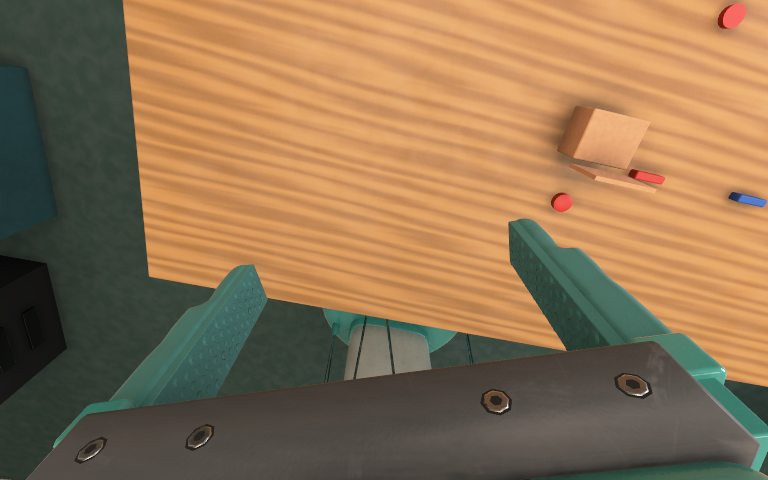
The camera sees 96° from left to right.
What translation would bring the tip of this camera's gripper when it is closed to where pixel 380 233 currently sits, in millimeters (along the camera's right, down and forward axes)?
(-3, -18, 287)

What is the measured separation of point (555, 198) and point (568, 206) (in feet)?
0.060

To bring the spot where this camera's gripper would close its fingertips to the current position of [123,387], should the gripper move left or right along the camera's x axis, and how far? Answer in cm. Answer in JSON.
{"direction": "left", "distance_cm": 7.0}

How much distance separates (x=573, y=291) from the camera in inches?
3.76

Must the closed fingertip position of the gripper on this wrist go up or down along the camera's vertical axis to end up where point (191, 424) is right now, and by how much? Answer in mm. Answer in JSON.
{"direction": "down", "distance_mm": 23}

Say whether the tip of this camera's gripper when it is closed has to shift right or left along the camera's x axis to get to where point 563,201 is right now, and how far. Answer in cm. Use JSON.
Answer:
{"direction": "right", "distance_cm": 21.3}

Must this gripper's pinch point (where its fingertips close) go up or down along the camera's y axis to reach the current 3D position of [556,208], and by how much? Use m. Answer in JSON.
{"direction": "up", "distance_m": 0.048}

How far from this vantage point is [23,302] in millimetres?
1300

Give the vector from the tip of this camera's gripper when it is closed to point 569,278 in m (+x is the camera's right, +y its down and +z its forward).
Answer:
(0.055, 0.001, -0.052)

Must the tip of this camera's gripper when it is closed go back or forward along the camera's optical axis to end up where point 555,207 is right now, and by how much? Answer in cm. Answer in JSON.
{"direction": "forward", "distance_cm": 26.1}

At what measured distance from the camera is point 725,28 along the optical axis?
33.8 centimetres

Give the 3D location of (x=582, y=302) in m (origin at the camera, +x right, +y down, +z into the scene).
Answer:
(0.052, 0.016, 0.091)

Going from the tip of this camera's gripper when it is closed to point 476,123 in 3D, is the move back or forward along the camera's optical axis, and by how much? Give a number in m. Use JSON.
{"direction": "forward", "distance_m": 0.229}

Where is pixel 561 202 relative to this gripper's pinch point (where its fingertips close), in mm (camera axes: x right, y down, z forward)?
(211, -54, 256)

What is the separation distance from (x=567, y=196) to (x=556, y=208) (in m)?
0.018

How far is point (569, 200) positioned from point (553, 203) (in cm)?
1.7

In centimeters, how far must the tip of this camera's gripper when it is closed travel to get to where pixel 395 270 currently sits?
31.2

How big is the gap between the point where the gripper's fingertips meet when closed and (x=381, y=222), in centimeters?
28.2

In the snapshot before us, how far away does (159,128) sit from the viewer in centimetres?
38.7

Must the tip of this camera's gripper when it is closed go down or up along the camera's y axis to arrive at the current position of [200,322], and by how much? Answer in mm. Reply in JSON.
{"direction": "down", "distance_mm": 18}
